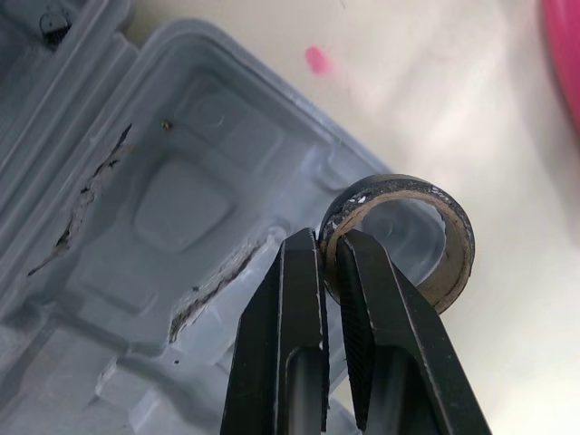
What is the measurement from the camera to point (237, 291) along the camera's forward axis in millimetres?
130

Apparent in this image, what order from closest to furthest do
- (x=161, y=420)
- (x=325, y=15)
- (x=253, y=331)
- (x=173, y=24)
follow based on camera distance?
(x=253, y=331)
(x=173, y=24)
(x=325, y=15)
(x=161, y=420)

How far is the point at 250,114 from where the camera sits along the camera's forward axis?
11.3cm

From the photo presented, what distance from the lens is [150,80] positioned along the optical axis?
10.0 cm

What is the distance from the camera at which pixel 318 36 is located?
11.6cm

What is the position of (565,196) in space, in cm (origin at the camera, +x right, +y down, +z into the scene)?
(11.4, -0.9, 14.7)

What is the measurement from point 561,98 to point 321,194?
99mm

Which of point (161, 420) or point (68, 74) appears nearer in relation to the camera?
point (68, 74)

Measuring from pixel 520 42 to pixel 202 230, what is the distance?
131mm

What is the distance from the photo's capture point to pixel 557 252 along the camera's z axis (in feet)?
0.502

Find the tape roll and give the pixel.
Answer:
(403, 186)

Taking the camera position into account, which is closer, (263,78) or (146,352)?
(263,78)

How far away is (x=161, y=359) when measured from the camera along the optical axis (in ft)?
0.442

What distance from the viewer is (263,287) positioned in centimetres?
7.2

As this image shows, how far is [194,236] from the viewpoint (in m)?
0.123

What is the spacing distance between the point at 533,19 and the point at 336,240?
0.112 metres

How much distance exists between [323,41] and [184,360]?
125 millimetres

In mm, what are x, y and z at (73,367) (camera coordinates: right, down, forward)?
(-81, 55, 131)
